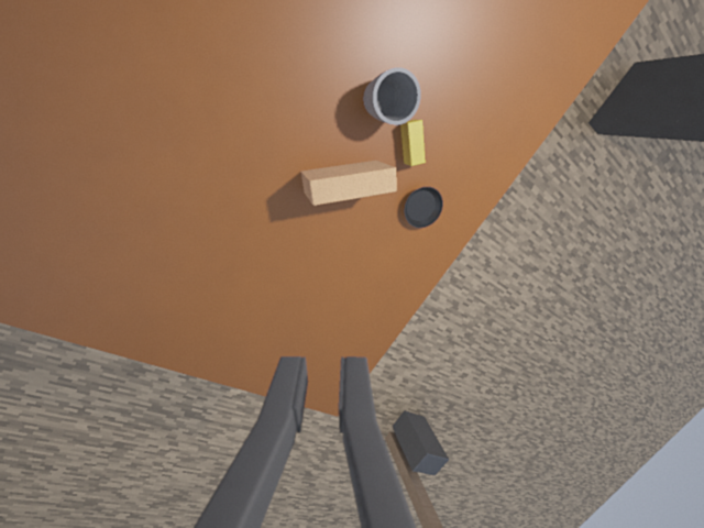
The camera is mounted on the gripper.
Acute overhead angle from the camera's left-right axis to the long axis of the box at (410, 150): 80 deg
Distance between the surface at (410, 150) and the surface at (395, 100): 6 cm
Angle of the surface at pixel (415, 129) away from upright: 89 deg
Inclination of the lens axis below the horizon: 61 deg
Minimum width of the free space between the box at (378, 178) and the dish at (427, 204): 5 cm
